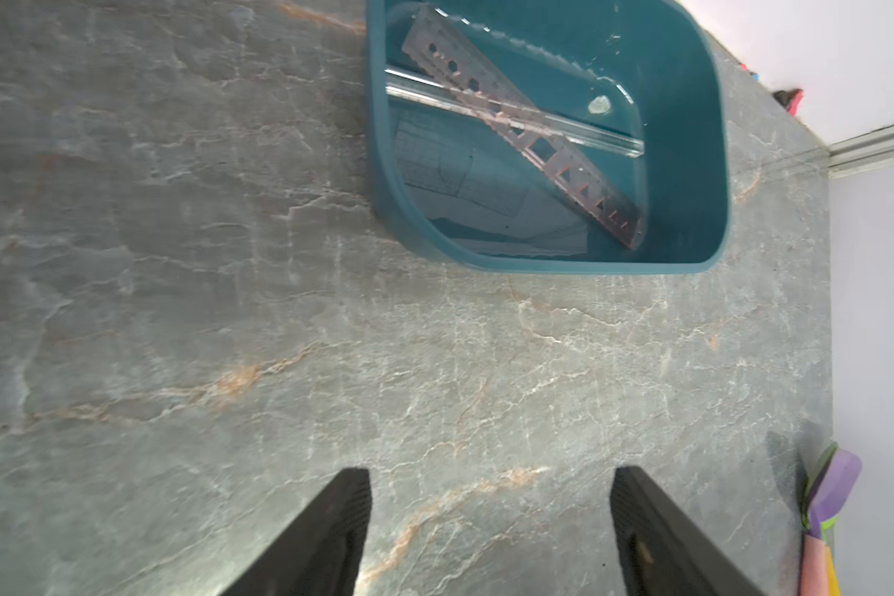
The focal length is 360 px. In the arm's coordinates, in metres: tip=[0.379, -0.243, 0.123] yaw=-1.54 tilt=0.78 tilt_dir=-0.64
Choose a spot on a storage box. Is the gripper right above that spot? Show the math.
Storage box: at (714, 137)
Spot straight below the gripper: (378, 410)
Gap right in the image ≈ 0.217 m
Gap up in the image ≈ 0.166 m
Image right, in the arm's axes = (cos(yaw), sin(yaw)) = (cos(-1.54), sin(-1.54)) = (0.031, -1.000)
Image up, in the arm's axes = (-sin(yaw), cos(yaw)) = (1.000, 0.031)
Move = gap right · image right + gap up · image up = 0.217 · (0.031, -1.000) + 0.166 · (1.000, 0.031) = (0.173, -0.212) m
New position = tip + move = (0.379, -0.243) + (0.173, -0.212) = (0.552, -0.455) m
Length of the move = √(0.173² + (-0.212)²) = 0.274 m
Lined up (within 0.02 m)? 0.274 ≥ 0.02, so no
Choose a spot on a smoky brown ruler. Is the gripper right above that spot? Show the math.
Smoky brown ruler: at (528, 133)
Spot straight below the gripper: (378, 410)
Gap right in the image ≈ 0.096 m
Gap up in the image ≈ 0.164 m
Image right, in the arm's axes = (cos(yaw), sin(yaw)) = (cos(-1.54), sin(-1.54)) = (0.031, -1.000)
Image up, in the arm's axes = (-sin(yaw), cos(yaw)) = (1.000, 0.031)
Move = gap right · image right + gap up · image up = 0.096 · (0.031, -1.000) + 0.164 · (1.000, 0.031) = (0.167, -0.091) m
New position = tip + move = (0.379, -0.243) + (0.167, -0.091) = (0.546, -0.334) m
Length of the move = √(0.167² + (-0.091)²) = 0.190 m
Lined up (within 0.02 m)? 0.190 ≥ 0.02, so no
